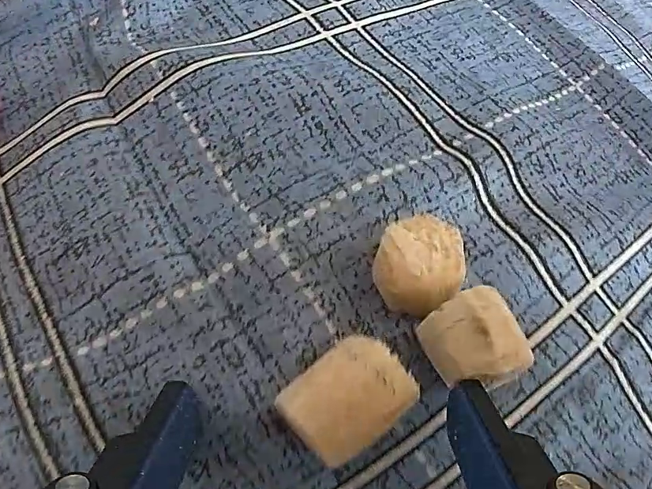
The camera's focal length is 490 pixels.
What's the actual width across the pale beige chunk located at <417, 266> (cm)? 2.4
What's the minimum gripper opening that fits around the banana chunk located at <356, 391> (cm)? 2.8
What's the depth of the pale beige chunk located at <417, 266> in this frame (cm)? 12.5
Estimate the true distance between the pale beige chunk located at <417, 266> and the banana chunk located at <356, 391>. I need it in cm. 3.7
